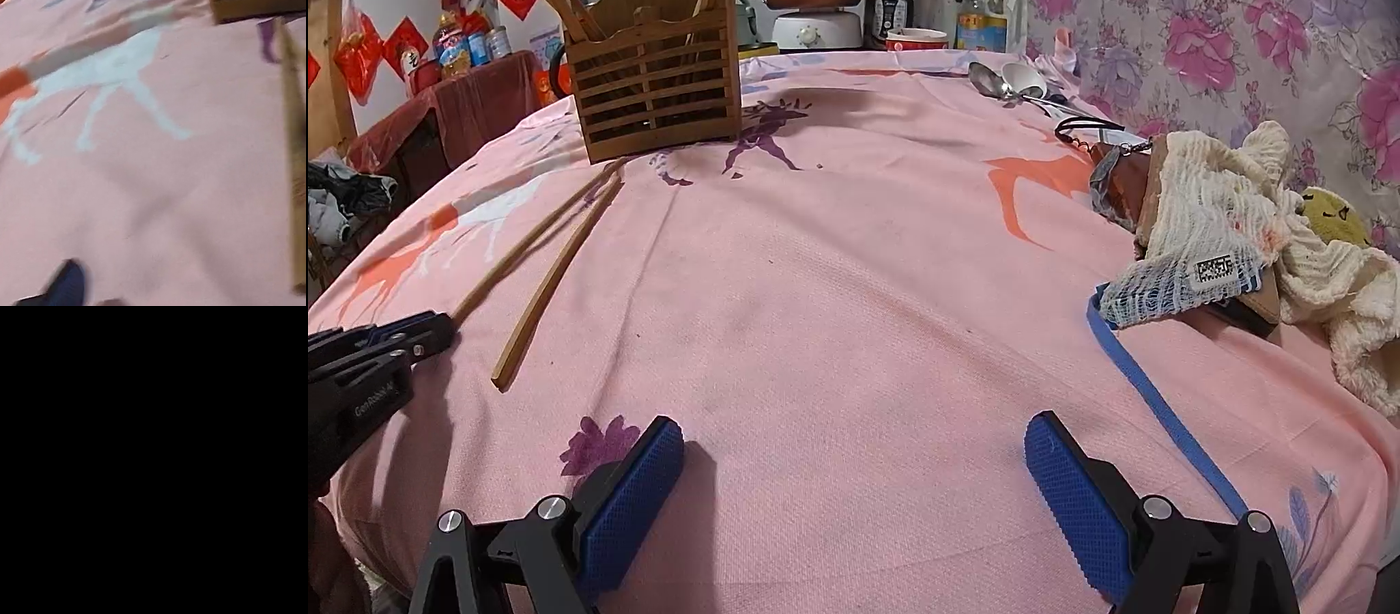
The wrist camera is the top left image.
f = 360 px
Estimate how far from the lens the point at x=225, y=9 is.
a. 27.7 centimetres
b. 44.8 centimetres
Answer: a
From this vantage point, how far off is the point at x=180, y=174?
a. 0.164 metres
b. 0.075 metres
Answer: a
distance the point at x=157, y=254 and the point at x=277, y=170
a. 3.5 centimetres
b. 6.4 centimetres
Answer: b
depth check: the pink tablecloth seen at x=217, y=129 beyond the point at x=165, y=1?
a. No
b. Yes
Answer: a
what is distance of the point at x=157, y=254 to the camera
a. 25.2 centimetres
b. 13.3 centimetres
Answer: b
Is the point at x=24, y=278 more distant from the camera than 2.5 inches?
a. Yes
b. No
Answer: a
